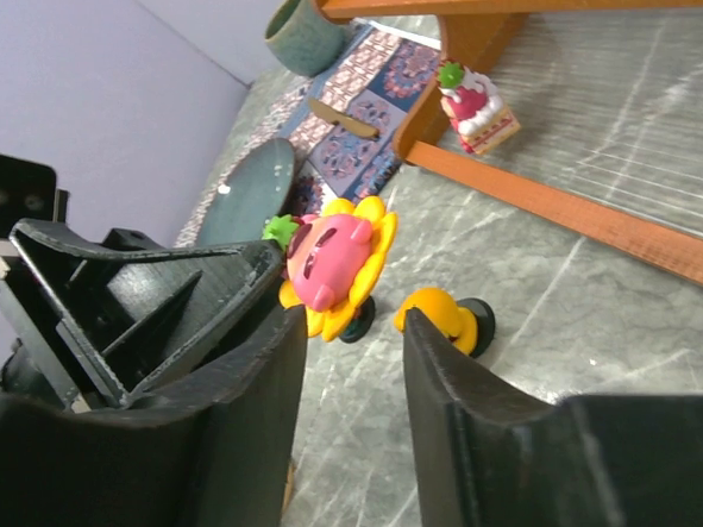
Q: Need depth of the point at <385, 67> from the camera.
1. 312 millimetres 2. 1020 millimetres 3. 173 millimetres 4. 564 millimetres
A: 4.
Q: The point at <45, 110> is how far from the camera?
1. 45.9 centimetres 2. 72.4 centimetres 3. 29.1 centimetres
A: 2.
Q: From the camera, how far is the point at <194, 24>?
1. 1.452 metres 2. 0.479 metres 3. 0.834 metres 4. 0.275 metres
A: 3.
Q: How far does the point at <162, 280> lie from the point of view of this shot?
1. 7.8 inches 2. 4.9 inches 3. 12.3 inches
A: 1.
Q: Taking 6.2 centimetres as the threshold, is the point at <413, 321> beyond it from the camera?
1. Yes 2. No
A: 1.
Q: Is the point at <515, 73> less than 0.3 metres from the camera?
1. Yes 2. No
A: 2.
